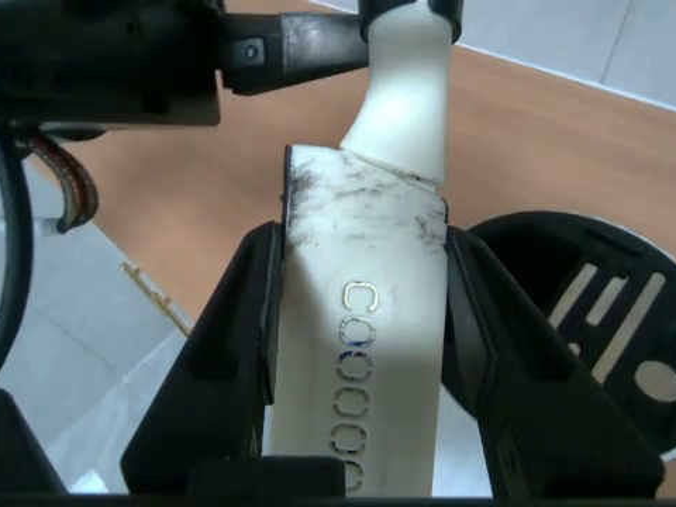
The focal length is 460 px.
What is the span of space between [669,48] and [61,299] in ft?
3.979

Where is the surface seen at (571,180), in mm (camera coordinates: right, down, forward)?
(275, -86, 546)

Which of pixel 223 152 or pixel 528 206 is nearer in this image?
pixel 528 206

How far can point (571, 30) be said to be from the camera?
0.614 metres

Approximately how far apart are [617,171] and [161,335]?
1.217 meters

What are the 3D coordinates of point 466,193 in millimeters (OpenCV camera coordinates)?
(155, -73, 559)

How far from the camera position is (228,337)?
0.093 meters

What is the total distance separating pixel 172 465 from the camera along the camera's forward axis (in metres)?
0.066

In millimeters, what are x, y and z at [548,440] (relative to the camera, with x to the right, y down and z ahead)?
(32, 29, 71)

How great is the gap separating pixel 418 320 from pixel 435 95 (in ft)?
0.198

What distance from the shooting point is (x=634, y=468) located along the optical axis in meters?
0.067

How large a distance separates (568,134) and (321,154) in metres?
0.571

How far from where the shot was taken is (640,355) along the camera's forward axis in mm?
215

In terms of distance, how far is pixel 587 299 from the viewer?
23.7 cm

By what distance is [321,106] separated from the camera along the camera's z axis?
724 millimetres

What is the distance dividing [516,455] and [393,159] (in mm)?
75

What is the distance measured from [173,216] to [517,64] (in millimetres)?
561

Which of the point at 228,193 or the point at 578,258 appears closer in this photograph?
the point at 578,258

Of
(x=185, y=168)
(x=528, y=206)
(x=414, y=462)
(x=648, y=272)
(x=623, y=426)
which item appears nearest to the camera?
(x=623, y=426)

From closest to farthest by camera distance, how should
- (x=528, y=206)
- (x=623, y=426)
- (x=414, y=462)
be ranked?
(x=623, y=426) < (x=414, y=462) < (x=528, y=206)

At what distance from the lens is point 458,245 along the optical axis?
117mm

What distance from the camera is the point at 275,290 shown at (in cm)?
11.2

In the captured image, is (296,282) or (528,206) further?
(528,206)
